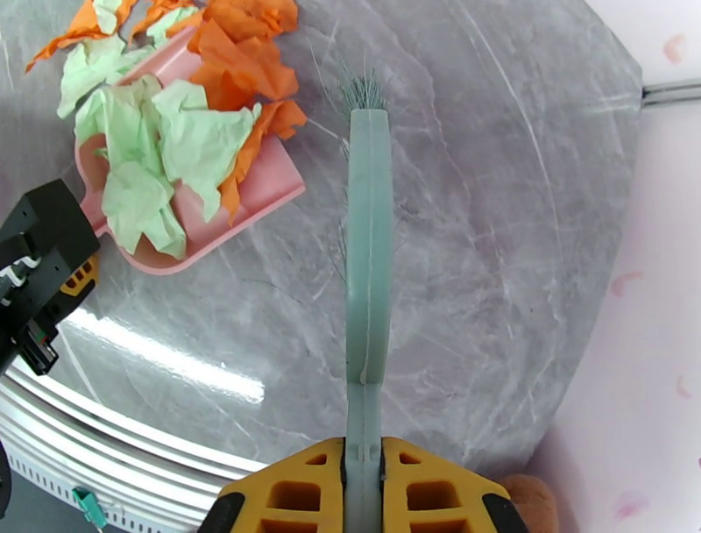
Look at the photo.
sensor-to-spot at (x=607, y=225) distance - 39.6 centimetres.
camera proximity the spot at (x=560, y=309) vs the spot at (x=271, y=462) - The spot at (x=271, y=462).
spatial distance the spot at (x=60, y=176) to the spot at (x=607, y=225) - 59.8 centimetres.
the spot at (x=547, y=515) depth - 32.6 centimetres.
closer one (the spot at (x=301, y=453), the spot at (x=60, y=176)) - The spot at (x=301, y=453).
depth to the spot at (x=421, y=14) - 28.5 centimetres.
